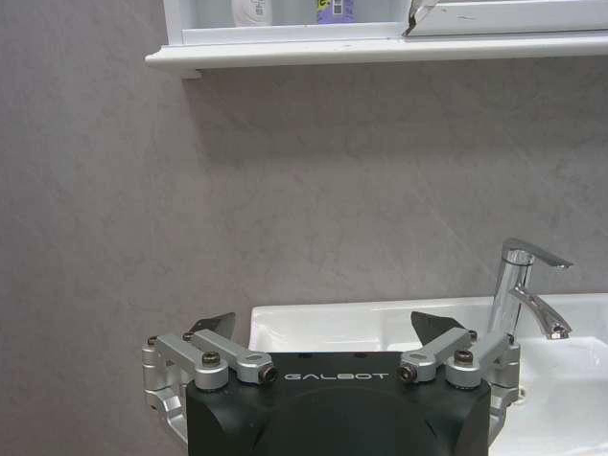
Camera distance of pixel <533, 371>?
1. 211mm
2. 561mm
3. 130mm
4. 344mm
2. 561mm

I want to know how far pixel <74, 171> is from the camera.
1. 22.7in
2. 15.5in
1. 22.7in

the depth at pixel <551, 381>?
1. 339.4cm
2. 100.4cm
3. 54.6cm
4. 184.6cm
3. 54.6cm

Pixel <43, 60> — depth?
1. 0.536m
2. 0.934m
1. 0.536m

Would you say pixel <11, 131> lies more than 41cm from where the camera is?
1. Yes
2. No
1. Yes

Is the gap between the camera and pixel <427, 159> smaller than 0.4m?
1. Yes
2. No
2. No

